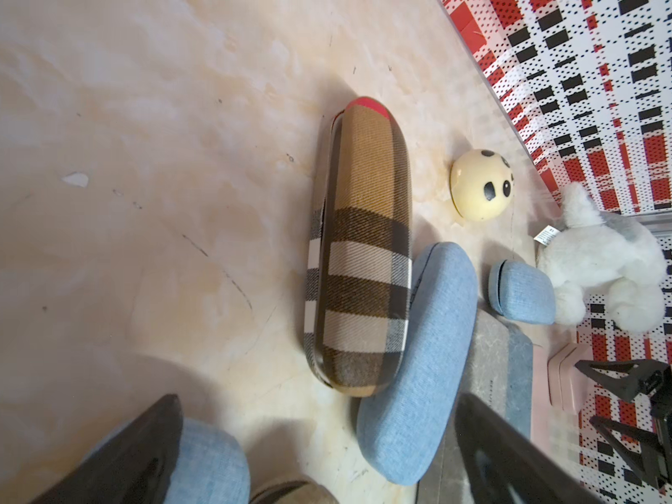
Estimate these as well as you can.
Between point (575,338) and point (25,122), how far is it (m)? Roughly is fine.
That's roughly 0.79 metres.
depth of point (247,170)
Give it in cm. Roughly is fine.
That's 15 centimetres.
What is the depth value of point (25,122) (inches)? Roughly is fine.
I'd estimate 4 inches.
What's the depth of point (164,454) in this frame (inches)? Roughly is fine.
Looks like 3 inches.
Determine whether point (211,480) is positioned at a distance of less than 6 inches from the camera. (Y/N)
Y
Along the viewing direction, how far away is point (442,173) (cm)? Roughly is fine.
Its depth is about 29 centimetres.
